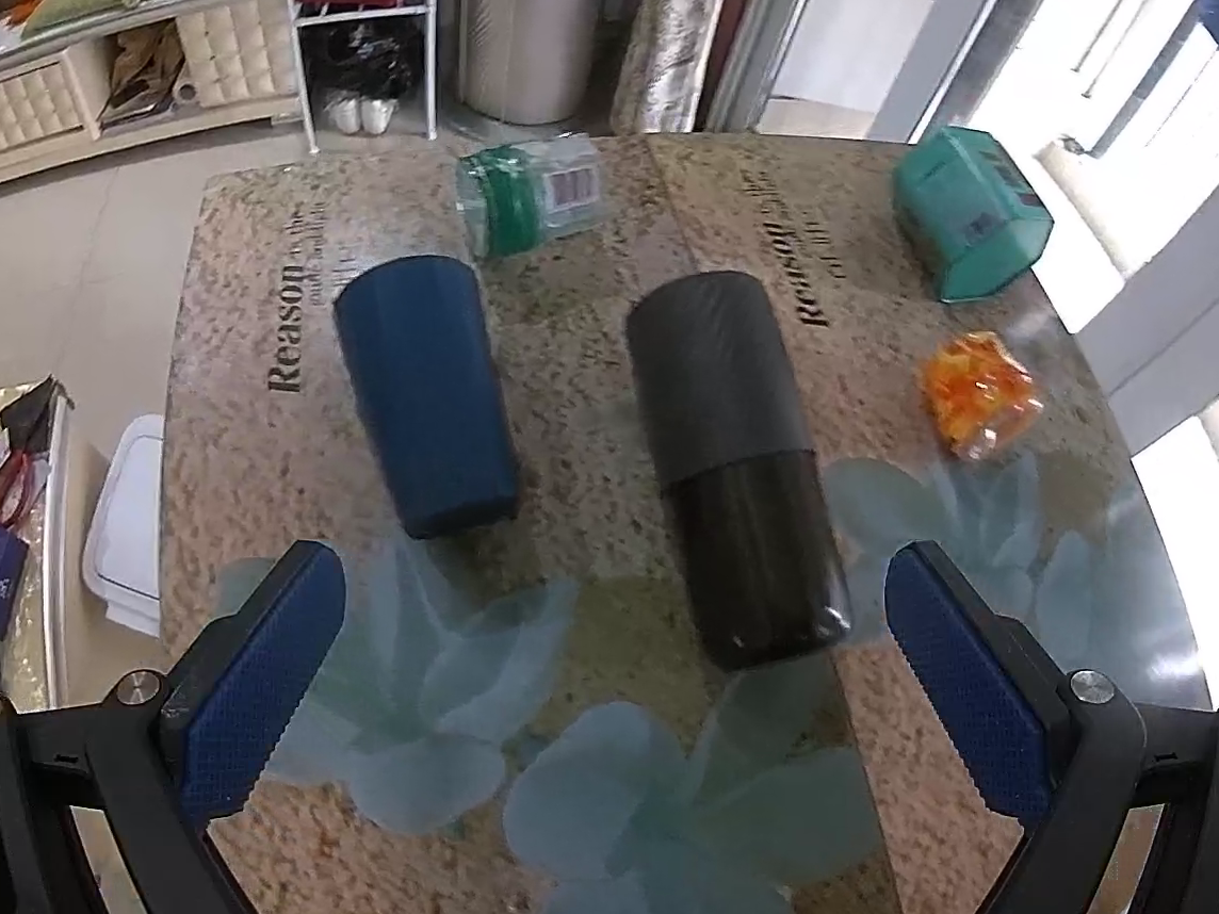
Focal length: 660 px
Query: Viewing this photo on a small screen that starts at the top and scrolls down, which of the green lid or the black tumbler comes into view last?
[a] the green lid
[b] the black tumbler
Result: [b]
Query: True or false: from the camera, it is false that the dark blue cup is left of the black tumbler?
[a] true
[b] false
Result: [b]
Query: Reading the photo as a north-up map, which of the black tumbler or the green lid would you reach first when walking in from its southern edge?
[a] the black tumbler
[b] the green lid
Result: [a]
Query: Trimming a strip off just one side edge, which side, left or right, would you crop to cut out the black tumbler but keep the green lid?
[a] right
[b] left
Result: [a]
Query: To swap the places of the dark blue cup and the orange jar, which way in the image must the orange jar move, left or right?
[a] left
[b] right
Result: [a]
